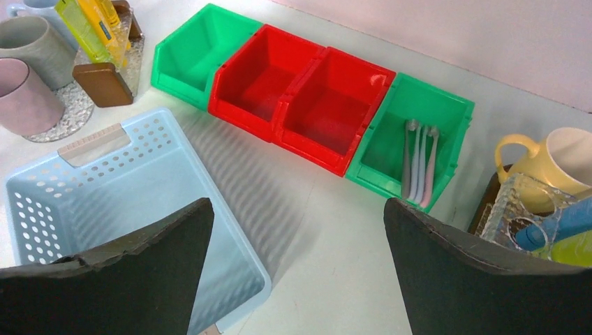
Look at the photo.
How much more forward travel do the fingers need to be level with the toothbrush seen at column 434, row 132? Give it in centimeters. 26.5
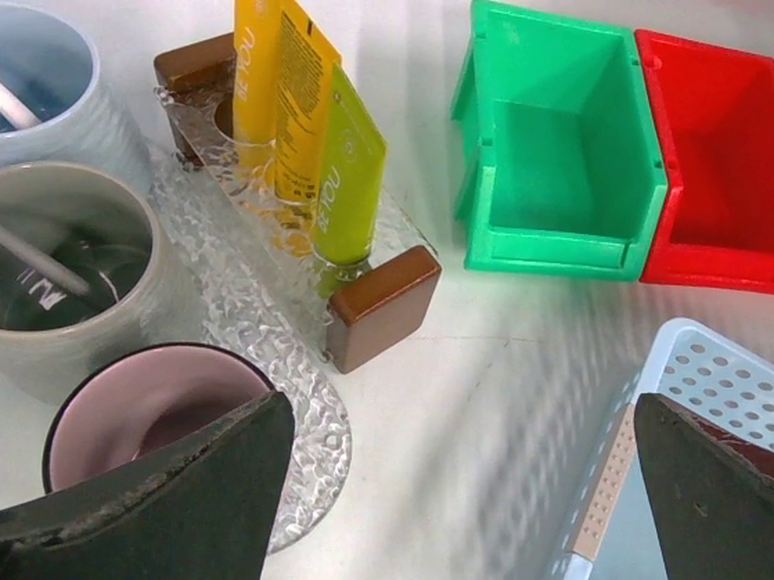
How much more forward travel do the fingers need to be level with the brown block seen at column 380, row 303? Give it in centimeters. 11.9
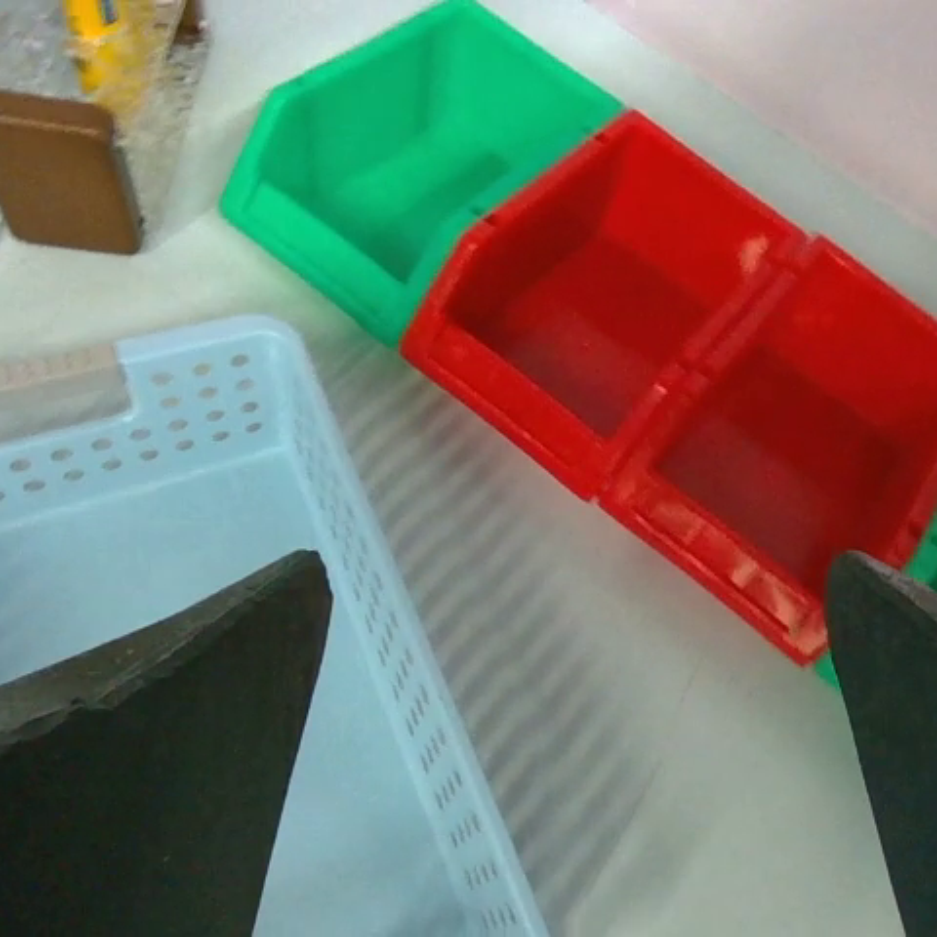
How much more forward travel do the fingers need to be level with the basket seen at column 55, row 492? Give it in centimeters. 13.1
